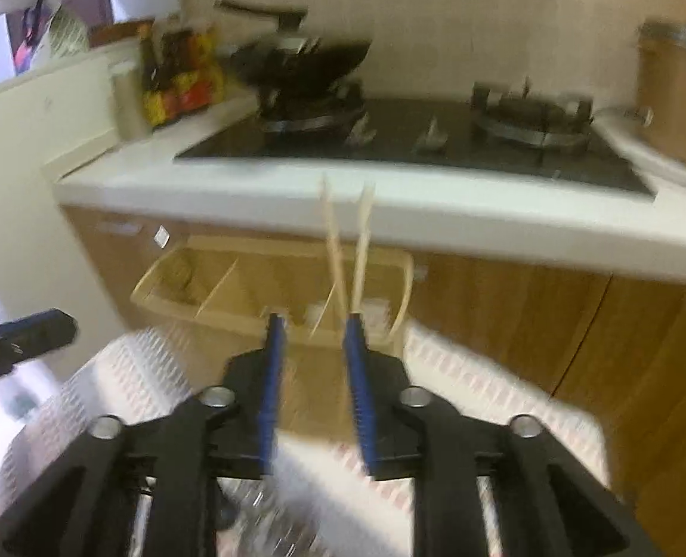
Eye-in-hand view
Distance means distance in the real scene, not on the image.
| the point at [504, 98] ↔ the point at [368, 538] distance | 64 centimeters. |
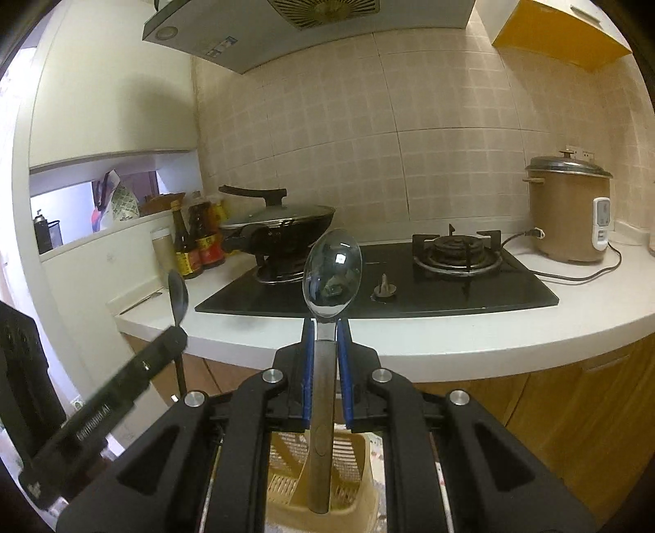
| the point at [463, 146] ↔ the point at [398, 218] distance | 34 centimeters. |
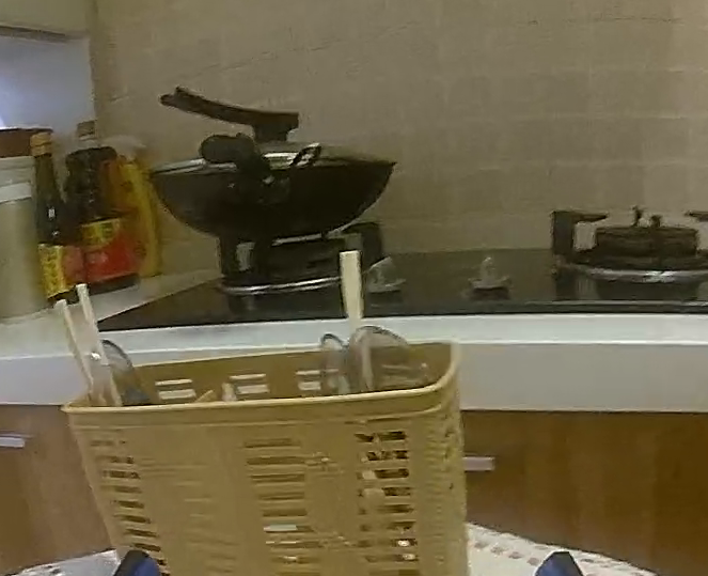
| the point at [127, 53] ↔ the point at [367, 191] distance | 68 centimeters. |
